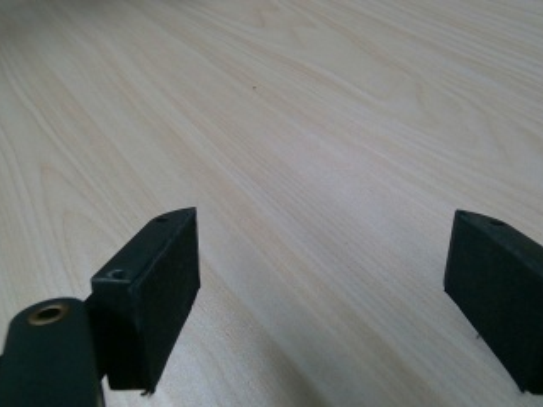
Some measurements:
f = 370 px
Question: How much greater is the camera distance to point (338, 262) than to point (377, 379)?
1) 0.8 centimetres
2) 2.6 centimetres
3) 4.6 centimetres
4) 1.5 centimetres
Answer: 2

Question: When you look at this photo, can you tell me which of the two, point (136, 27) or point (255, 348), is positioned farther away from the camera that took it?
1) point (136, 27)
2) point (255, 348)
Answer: 1

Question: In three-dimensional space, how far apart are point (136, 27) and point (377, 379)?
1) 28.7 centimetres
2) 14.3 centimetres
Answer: 1

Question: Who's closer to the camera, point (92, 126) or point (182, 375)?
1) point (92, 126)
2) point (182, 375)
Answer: 2

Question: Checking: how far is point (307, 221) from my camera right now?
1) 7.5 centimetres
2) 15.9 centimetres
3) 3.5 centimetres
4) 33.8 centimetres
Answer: 2

